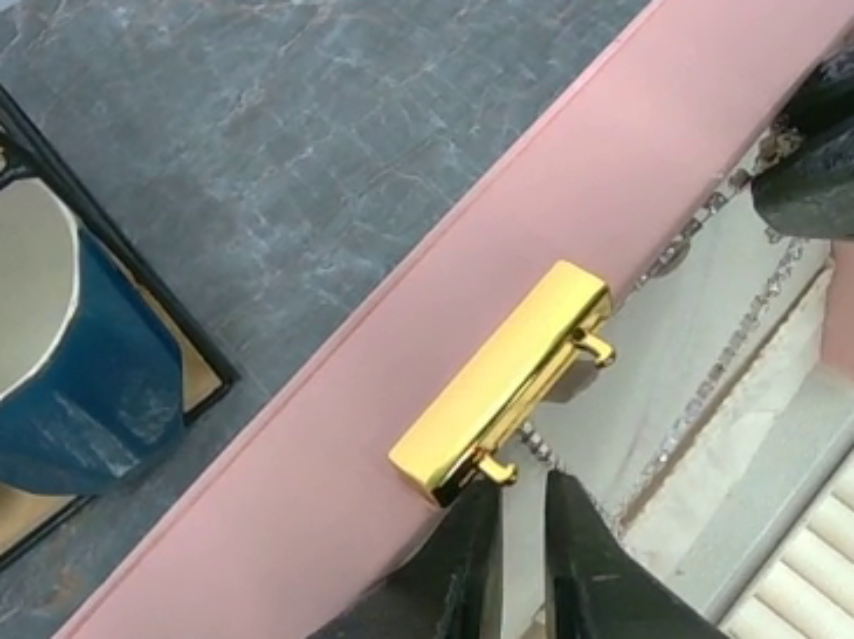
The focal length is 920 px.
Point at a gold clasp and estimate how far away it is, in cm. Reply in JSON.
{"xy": [541, 340], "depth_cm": 10.8}
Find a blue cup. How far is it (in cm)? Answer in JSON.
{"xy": [5, 359], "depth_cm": 31.7}
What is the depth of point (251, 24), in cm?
43.2
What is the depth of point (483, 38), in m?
0.427
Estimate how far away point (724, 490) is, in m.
0.276
